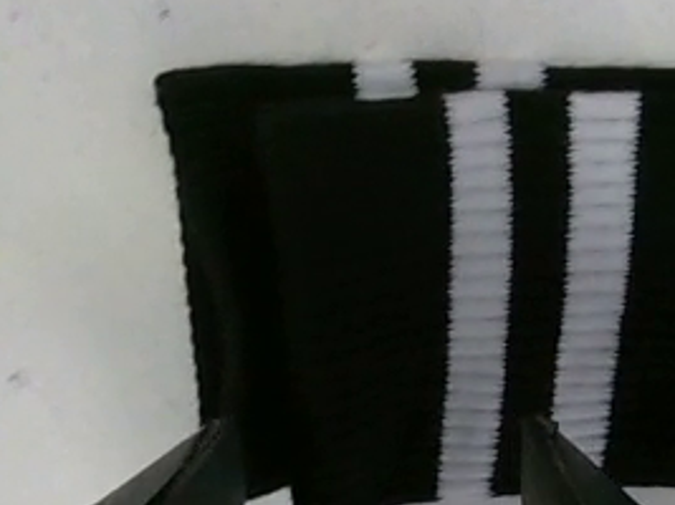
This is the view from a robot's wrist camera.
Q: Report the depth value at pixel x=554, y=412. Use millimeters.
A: 164 mm.
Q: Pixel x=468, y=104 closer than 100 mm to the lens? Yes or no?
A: No.
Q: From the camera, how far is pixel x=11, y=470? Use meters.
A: 0.181 m.
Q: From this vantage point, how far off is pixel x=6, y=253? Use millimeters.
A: 163 mm.
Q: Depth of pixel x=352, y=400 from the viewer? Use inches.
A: 6.2 in.
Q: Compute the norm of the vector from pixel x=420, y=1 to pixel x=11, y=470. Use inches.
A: 4.3 in.
